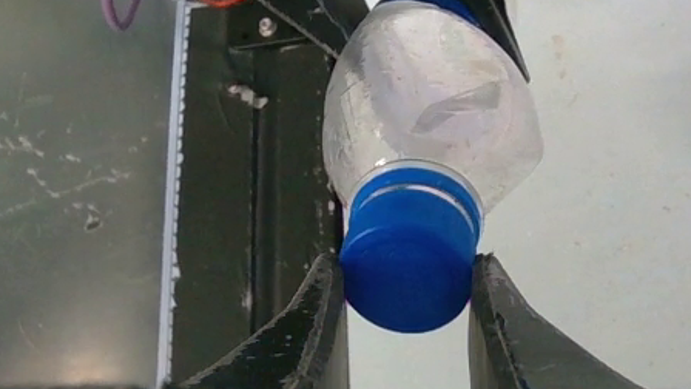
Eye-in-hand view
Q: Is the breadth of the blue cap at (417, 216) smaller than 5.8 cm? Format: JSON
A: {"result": true}
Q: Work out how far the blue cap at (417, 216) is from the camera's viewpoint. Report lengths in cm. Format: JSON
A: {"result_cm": 13.6}
